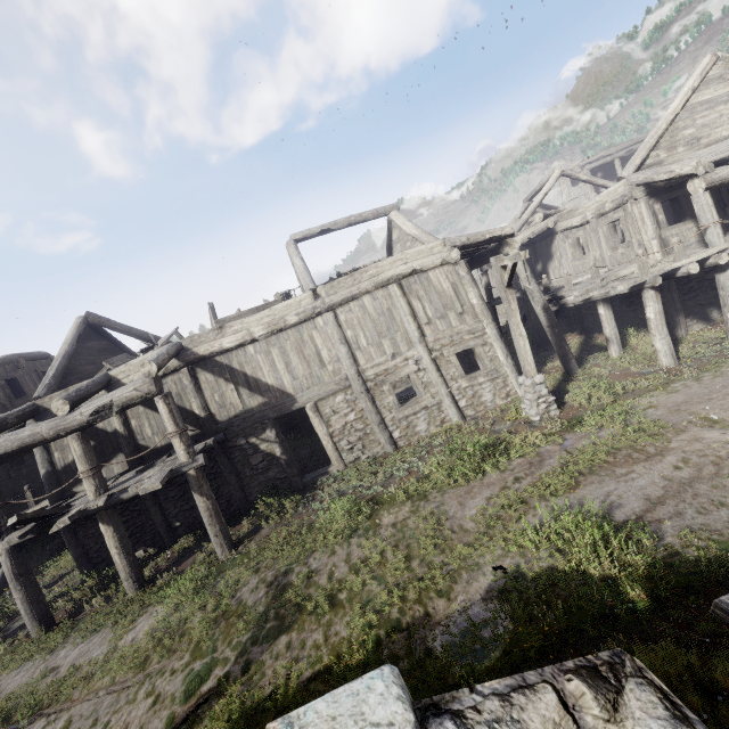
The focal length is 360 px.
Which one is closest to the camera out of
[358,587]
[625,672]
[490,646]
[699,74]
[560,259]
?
[625,672]

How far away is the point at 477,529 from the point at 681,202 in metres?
14.1

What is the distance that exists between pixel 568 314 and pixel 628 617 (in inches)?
655

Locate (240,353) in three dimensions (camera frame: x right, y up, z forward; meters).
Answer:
(-3.92, 0.34, 11.55)

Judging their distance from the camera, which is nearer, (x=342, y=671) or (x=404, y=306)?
(x=342, y=671)

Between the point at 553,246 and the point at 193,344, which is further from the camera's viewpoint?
the point at 553,246

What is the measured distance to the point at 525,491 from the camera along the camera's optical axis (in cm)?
744

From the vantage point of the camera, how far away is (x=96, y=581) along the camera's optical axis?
1005cm

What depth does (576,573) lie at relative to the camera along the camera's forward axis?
5039 mm

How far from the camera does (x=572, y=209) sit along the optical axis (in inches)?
635

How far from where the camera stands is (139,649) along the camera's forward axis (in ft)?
23.1

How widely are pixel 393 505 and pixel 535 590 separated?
3890mm

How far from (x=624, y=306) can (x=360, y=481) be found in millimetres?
12921

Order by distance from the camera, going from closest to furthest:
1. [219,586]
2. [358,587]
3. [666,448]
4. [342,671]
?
1. [342,671]
2. [358,587]
3. [666,448]
4. [219,586]

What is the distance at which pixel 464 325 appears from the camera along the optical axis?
482 inches

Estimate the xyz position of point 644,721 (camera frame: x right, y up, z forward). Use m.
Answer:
(0.94, -1.20, 1.23)

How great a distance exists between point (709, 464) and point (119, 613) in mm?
12682

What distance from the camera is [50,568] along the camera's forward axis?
40.5 feet

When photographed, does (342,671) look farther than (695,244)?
No

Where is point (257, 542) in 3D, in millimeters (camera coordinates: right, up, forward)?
(-2721, -4554, 9312)

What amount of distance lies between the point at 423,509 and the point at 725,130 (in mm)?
17378

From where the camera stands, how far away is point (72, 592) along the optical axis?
33.2 feet

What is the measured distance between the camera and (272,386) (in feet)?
38.2
